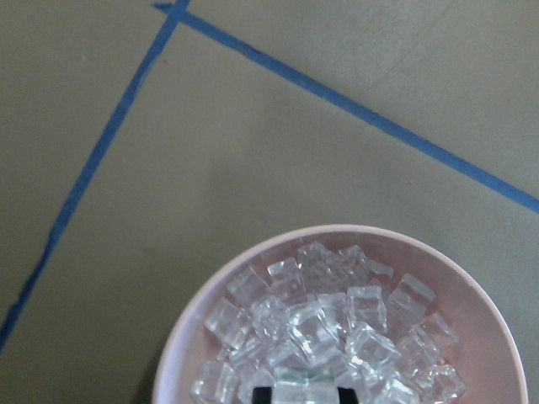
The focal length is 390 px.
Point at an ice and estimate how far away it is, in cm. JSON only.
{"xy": [365, 302], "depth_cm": 27.0}
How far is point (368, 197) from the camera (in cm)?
32.6
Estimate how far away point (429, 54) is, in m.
0.33
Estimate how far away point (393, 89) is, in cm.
33.1
